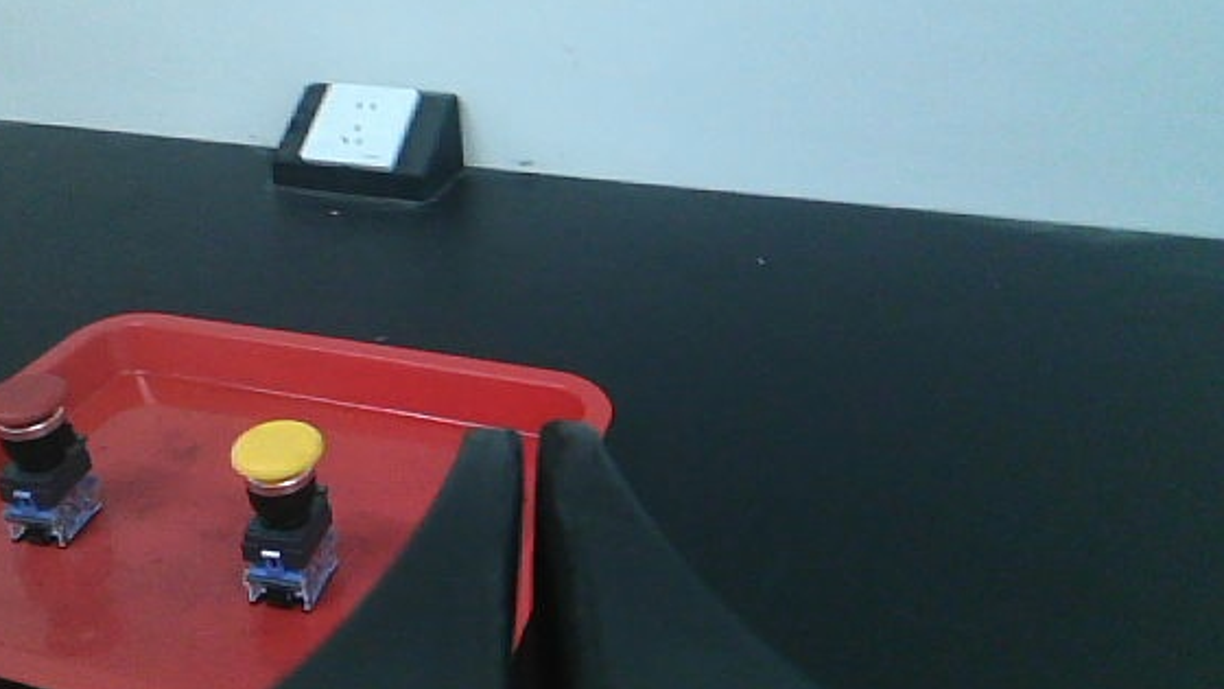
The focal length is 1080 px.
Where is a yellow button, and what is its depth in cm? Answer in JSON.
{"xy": [274, 451], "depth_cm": 46.2}
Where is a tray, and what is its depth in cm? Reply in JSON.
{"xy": [132, 620], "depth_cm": 47.4}
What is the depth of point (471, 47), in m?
0.93
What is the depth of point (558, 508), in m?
0.10
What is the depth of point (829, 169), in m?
0.88
